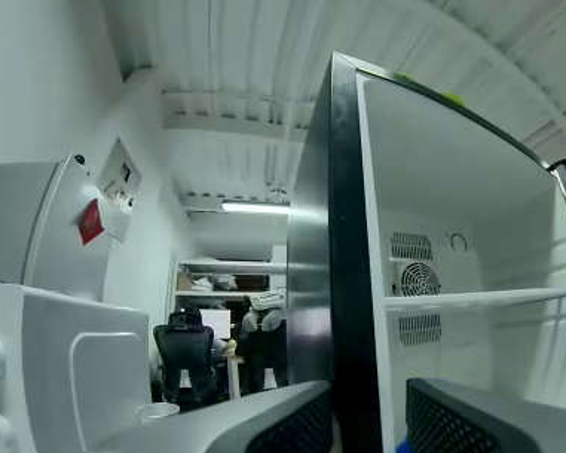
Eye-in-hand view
Operator: Camera distance of the point at x=214, y=162? Tell me briefly.
Robot: Looks like 3.14 m.
Operator: What's the distance from my viewpoint to the point at x=164, y=323? Tell me briefly.
Robot: It's 2.86 m away.
Operator: Looking at this photo, would you say the point at x=165, y=233 is nearer to the camera than the point at x=553, y=248?
Robot: No.
Operator: I'd like the distance from the camera to the point at x=522, y=366. Tell me briefly.
Robot: The point at x=522, y=366 sits about 0.19 m away.
